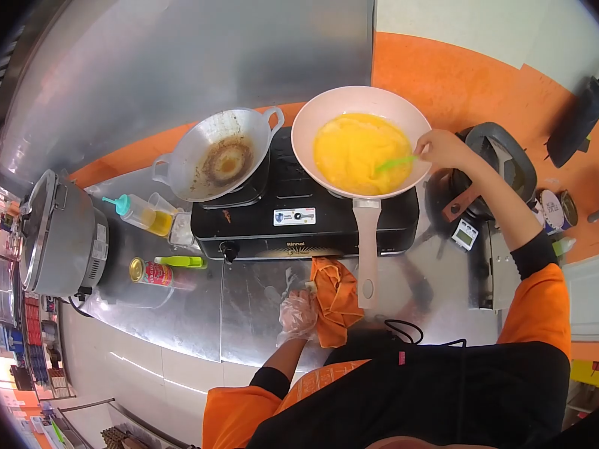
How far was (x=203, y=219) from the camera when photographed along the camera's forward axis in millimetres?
581

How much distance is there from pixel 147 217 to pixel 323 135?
58.5cm

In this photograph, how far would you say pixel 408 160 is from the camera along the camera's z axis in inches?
18.52

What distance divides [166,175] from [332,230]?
1.445 ft

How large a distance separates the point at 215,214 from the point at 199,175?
11.8 centimetres

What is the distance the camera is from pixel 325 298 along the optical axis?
55.3 centimetres

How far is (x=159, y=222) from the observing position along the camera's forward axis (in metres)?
0.716

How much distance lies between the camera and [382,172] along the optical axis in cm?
46.9

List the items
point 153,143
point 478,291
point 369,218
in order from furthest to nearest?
1. point 153,143
2. point 478,291
3. point 369,218

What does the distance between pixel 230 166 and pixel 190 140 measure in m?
0.148

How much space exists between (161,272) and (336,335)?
1.777 feet

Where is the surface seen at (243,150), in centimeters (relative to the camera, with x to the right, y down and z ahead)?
(-15.3, -20.2, 59.3)

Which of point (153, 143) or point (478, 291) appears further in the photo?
point (153, 143)

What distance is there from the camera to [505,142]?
0.469m

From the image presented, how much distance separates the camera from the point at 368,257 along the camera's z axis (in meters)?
0.364

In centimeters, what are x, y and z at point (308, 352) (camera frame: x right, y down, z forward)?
(2.0, 33.0, 53.0)

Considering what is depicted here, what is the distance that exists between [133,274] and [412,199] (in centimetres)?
79.8

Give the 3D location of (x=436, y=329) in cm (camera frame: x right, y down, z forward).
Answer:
(35.6, 27.5, 48.4)

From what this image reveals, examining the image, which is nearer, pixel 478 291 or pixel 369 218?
pixel 369 218

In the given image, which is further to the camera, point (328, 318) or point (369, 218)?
point (328, 318)

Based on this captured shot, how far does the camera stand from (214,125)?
579 mm

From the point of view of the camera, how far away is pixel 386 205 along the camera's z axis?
0.523 meters

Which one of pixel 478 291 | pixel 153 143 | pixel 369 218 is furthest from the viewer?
pixel 153 143
